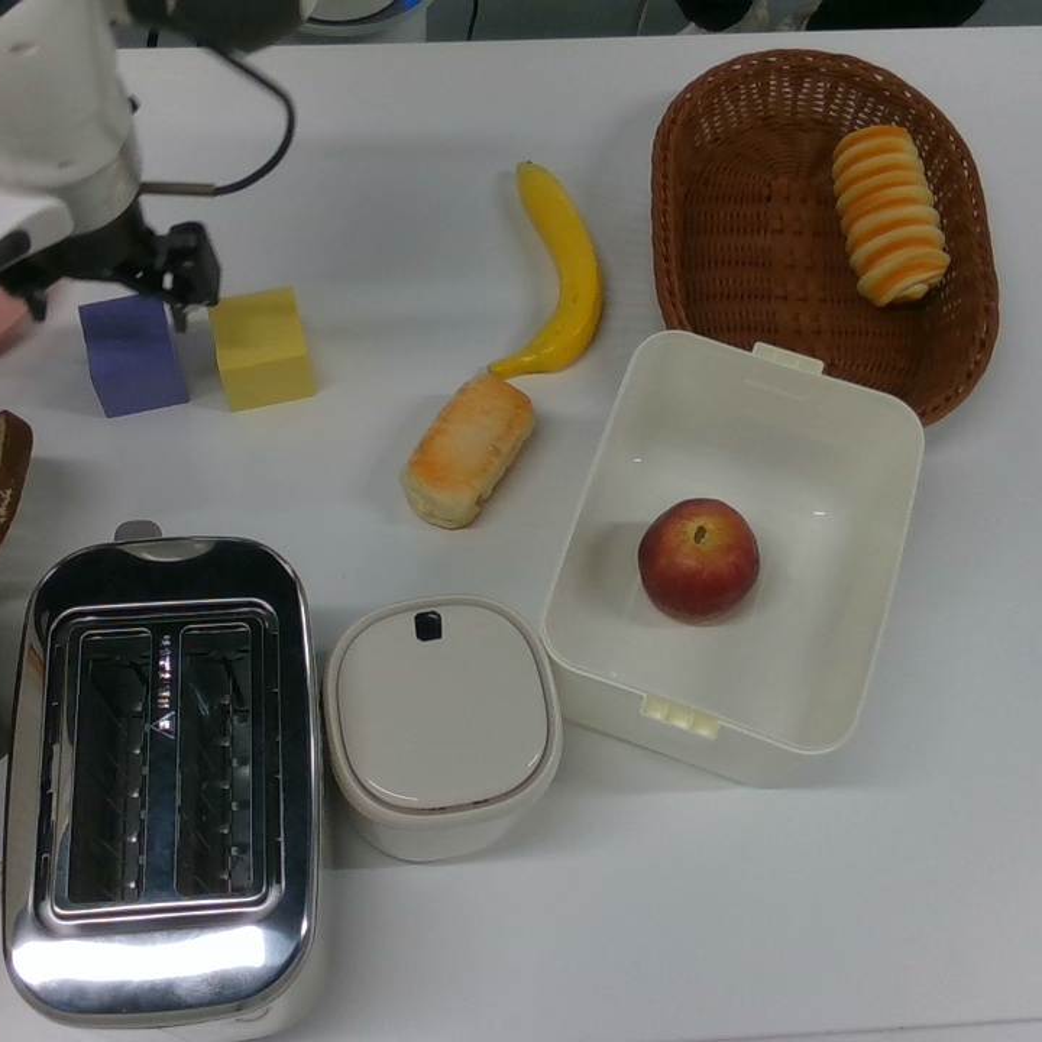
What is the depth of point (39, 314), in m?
0.850
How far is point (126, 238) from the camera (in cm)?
73.3
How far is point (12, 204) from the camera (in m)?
0.654
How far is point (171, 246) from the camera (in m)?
0.773
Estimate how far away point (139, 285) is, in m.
0.792
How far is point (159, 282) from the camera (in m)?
0.806
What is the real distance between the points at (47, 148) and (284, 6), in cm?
13.4
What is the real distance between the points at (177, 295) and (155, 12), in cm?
21.6
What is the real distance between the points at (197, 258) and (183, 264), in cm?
1.0
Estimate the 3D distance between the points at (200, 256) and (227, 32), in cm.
17.2
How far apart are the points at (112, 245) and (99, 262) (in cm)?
1.4
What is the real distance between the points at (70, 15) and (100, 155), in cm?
9.4
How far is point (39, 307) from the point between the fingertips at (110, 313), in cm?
4.6
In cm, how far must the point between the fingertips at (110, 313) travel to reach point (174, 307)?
6.0
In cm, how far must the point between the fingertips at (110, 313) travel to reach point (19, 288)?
6.9
